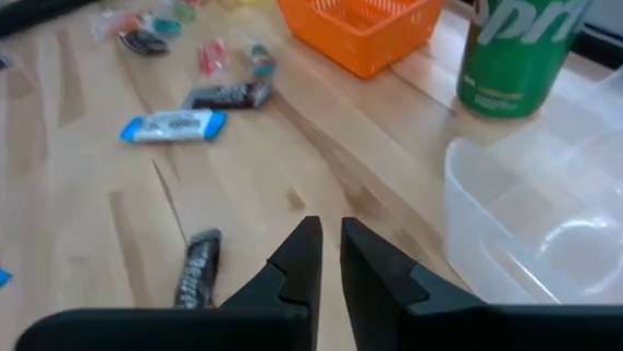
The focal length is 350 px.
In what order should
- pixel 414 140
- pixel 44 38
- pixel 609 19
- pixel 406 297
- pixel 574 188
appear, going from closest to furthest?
1. pixel 406 297
2. pixel 574 188
3. pixel 414 140
4. pixel 609 19
5. pixel 44 38

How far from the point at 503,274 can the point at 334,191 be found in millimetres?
118

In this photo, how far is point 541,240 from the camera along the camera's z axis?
213mm

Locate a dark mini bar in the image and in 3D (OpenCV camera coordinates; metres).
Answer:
(198, 268), at (-0.070, 0.058, 0.220)

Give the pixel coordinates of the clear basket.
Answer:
(567, 222)

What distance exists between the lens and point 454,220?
20.9 centimetres

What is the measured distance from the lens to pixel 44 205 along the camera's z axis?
11.61 inches

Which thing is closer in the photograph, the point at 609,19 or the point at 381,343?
the point at 381,343

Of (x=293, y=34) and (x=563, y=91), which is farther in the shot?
(x=293, y=34)

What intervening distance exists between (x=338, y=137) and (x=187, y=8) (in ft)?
1.07

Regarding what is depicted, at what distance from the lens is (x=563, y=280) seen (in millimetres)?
197

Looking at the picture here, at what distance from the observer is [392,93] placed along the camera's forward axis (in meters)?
0.31

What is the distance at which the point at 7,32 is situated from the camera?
51.3 centimetres

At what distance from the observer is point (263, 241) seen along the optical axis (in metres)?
0.24

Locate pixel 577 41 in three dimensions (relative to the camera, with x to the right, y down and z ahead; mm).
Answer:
(227, -114, 305)

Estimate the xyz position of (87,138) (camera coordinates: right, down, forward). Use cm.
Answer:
(-21.8, -3.6, 34.0)

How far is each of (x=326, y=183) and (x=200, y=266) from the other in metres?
0.10

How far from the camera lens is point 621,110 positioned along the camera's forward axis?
265mm

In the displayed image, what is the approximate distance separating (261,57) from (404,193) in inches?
8.13
